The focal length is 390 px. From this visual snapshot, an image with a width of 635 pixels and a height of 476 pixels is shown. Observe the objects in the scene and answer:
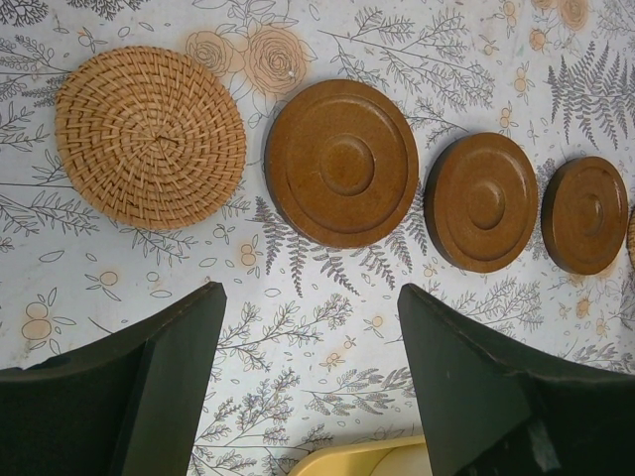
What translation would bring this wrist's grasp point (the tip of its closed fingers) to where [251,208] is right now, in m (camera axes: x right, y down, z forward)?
(-0.038, -0.040, 0.090)

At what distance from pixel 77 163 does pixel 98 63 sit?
0.05m

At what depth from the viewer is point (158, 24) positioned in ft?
0.69

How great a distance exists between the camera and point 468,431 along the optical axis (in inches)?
3.27

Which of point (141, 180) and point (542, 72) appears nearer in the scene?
point (141, 180)

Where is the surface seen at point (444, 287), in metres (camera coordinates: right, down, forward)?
(0.098, 0.034, 0.302)

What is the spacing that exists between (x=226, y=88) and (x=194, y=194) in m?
0.07

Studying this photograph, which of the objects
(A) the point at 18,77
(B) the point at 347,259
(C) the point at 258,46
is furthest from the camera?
(B) the point at 347,259

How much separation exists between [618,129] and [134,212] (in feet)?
1.44

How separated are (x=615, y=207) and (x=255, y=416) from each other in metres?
0.38

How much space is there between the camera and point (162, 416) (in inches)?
3.57

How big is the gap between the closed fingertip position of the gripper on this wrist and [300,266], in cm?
10.5

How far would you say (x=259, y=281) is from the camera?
0.24 m

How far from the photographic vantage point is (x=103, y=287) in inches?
8.25

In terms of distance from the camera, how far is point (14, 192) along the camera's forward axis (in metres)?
0.19

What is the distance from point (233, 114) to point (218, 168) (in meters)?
0.03

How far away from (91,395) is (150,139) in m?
0.17

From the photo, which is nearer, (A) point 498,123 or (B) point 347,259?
(B) point 347,259

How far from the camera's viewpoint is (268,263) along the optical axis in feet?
0.80

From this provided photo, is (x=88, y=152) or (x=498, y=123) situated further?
(x=498, y=123)

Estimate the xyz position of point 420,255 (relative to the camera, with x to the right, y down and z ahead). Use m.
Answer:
(0.076, 0.009, 0.291)

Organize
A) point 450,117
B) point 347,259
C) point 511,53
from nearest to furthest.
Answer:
point 347,259 < point 450,117 < point 511,53

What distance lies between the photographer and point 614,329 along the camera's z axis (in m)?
0.39

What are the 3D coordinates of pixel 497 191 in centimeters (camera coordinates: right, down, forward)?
(14.3, -4.2, 30.8)

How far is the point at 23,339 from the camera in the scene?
0.20 meters

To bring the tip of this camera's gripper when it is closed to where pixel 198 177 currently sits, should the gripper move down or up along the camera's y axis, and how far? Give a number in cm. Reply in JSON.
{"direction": "up", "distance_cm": 5.6}

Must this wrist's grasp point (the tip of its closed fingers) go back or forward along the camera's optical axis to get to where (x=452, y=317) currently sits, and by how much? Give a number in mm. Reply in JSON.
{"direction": "back", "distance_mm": 44}
